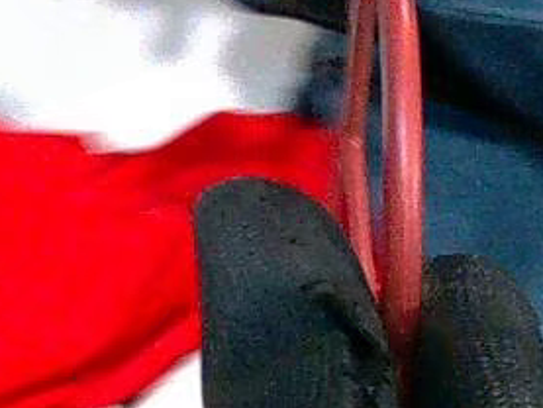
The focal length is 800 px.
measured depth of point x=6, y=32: 363 millimetres
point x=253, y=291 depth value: 73 millimetres
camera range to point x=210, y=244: 83 millimetres
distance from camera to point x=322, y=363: 63 millimetres
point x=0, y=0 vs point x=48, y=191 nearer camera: Point x=48, y=191
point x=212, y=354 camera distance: 72 millimetres
